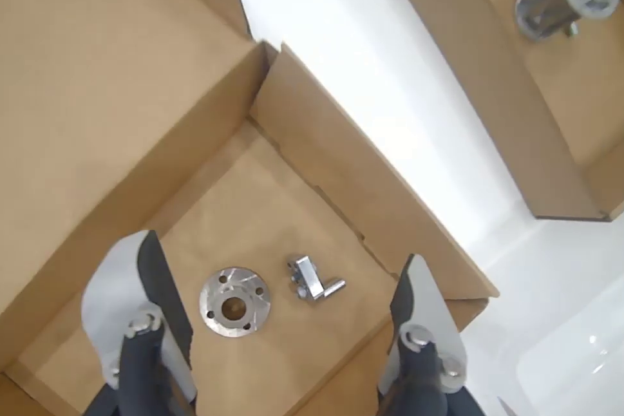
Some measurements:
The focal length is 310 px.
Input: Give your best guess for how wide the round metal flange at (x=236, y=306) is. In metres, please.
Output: 0.06 metres
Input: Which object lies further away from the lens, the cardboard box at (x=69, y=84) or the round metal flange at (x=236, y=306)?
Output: The round metal flange
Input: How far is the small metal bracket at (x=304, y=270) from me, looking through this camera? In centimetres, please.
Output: 24 centimetres
